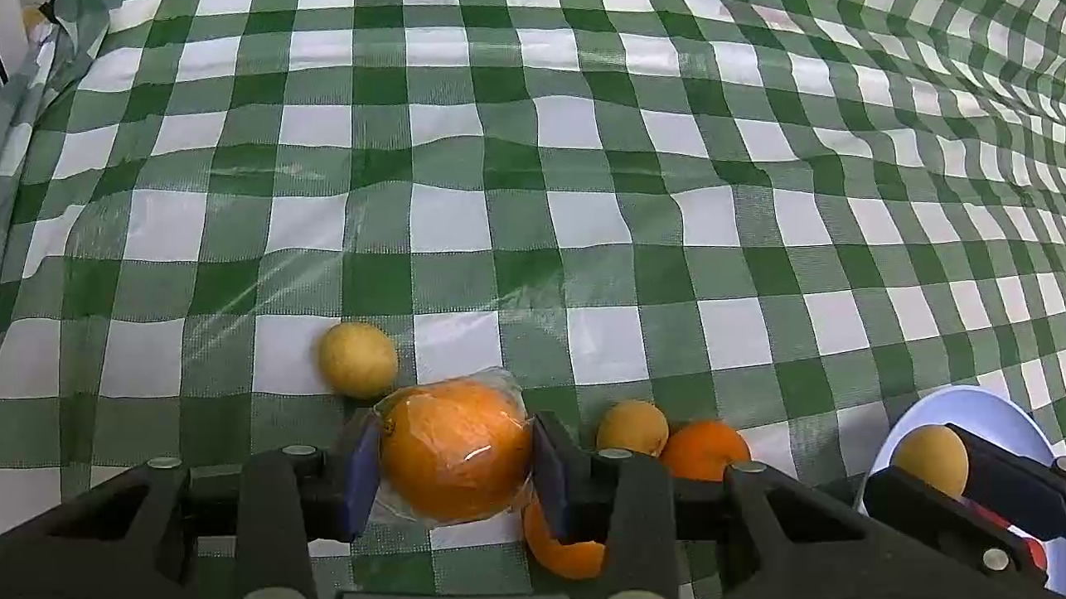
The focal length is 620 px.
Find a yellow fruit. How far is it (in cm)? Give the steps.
Location: (357, 360)
Opposite edges: (315, 359), (399, 364)
Span in pixels = √((399 - 315)² + (364 - 359)²) = 84 px
Physical span ≈ 2.9 cm
Distance = focal length × physical span / span in pixels = 620 × 2.9 / 84 = 21.4 cm
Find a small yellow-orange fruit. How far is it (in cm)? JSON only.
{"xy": [631, 427], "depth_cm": 20.9}
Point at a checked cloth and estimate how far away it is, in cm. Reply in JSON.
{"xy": [559, 136], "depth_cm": 28.9}
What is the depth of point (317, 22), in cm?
31.5
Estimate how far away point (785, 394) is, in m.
0.24
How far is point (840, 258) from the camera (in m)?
0.27
